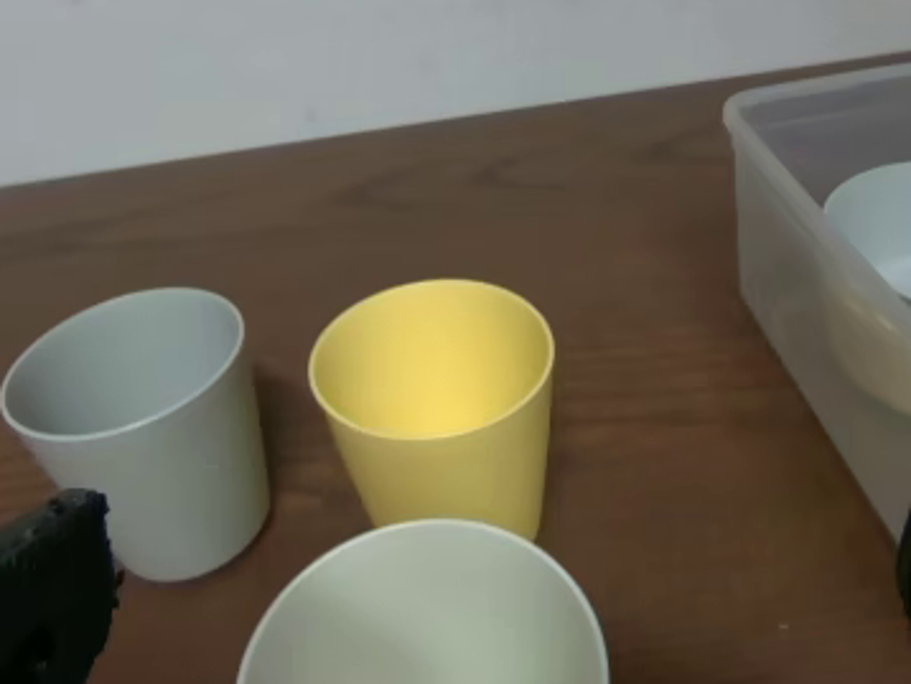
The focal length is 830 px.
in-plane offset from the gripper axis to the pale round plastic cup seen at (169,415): Left by 95 millimetres / down by 85 millimetres
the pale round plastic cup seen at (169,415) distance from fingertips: 180 millimetres
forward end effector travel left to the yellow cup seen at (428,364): 178 millimetres
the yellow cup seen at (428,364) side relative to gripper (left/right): Left
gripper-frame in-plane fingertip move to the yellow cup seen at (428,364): Left by 22 millimetres / down by 102 millimetres
